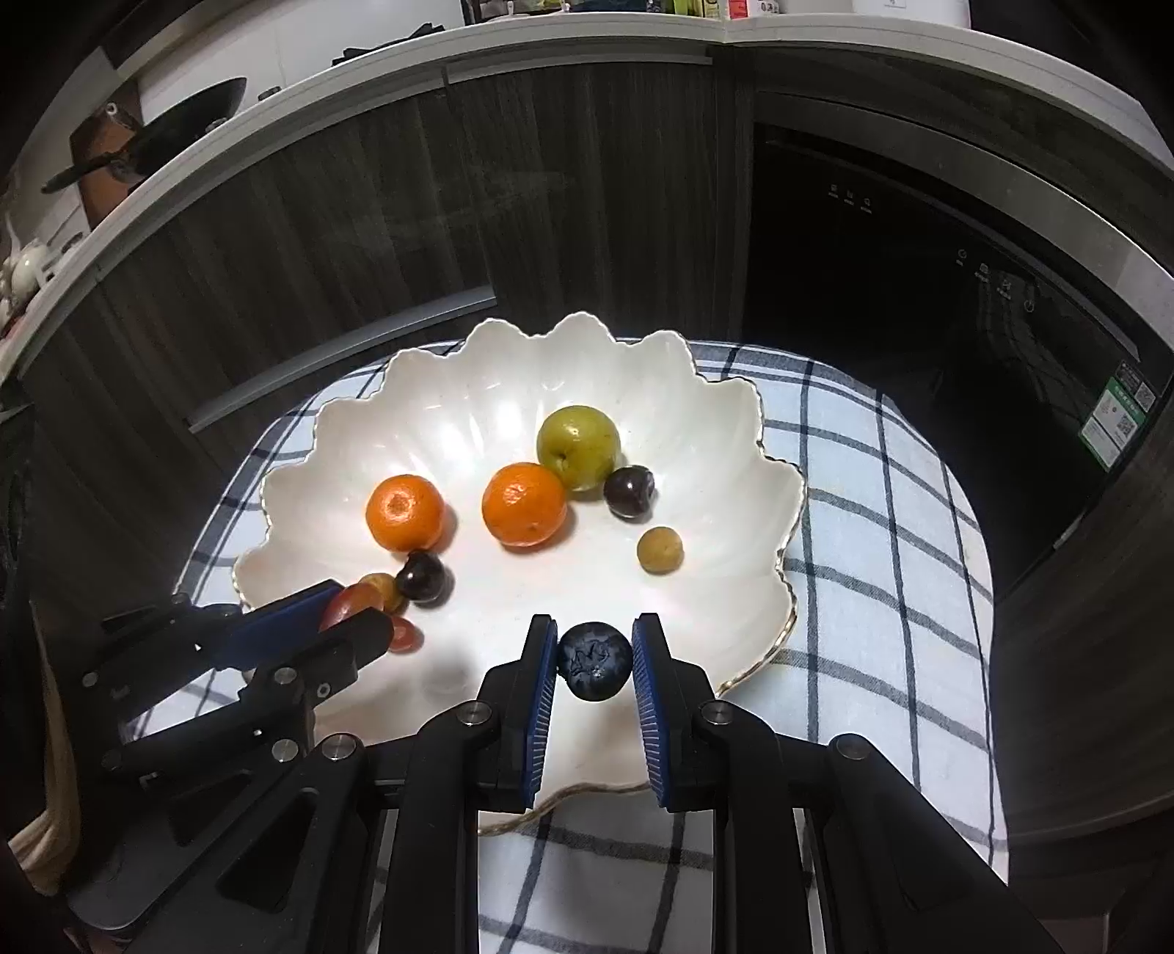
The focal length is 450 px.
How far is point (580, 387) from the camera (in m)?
0.280
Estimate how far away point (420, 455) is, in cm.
28.3
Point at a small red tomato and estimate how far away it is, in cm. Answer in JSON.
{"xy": [360, 597], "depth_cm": 14.7}
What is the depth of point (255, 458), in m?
0.325
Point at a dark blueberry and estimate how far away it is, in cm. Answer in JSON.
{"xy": [593, 650], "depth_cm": 11.3}
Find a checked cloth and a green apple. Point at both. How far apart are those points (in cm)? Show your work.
Checked cloth: at (886, 654), depth ≈ 18.5 cm
Green apple: at (577, 439), depth ≈ 23.5 cm
Offset across the image ≈ 19.1 cm
Depth offset = 23.5 − 18.5 = 5.0 cm
Straight-line distance = √(offset across the image² + depth offset²) = √(19.1² + 5.0²) = 19.7 cm
